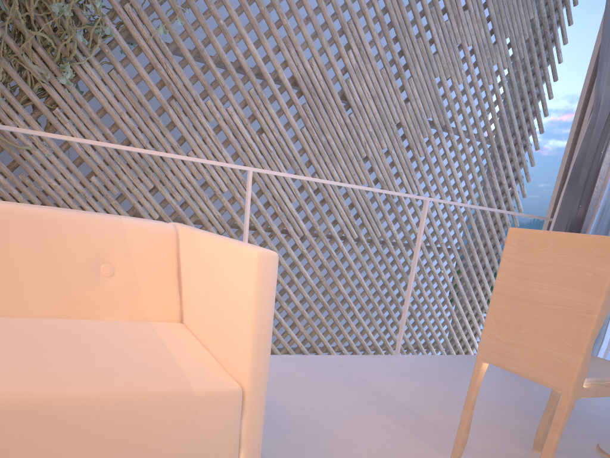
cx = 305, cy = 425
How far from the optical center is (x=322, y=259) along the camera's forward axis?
10.5 feet

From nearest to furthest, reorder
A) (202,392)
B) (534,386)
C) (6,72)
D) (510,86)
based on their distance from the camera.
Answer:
(202,392)
(534,386)
(6,72)
(510,86)

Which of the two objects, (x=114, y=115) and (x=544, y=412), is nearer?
(x=544, y=412)

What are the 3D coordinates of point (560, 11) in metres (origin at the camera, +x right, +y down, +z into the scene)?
(1.77, -2.87, 3.40)

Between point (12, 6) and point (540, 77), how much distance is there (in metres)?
3.37

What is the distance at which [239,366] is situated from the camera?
562 millimetres

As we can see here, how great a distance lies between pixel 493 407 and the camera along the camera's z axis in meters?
1.25

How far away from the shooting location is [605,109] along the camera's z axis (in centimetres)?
149

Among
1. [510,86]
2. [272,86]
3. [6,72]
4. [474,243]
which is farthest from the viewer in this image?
[474,243]

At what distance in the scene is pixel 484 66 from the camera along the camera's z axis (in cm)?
327

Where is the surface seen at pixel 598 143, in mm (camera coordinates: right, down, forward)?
(926, -892, 1547)

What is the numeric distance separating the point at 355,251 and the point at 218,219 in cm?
99

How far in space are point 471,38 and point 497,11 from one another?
245 mm

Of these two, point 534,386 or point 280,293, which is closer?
point 534,386

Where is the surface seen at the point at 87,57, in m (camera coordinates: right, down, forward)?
(-0.97, -1.64, 2.18)

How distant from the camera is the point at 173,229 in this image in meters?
0.80

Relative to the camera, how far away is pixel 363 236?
3.30 m

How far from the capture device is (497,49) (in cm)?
326

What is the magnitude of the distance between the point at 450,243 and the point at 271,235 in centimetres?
149

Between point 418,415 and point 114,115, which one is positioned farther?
point 114,115

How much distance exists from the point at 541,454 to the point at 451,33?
3.43 meters

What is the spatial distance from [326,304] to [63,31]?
192cm

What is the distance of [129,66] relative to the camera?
336 cm
